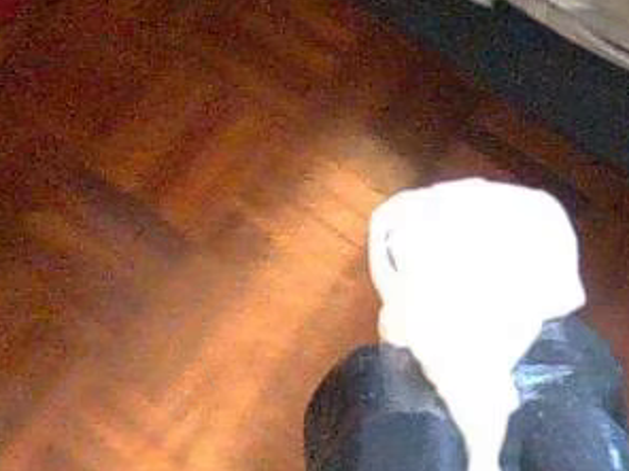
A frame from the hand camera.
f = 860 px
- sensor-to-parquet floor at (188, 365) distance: 723 mm
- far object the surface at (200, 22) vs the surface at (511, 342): The surface at (200, 22)
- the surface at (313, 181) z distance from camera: 760 mm
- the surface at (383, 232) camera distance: 94 mm
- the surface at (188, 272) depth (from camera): 750 mm
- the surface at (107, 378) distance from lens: 732 mm
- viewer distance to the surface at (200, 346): 727 mm
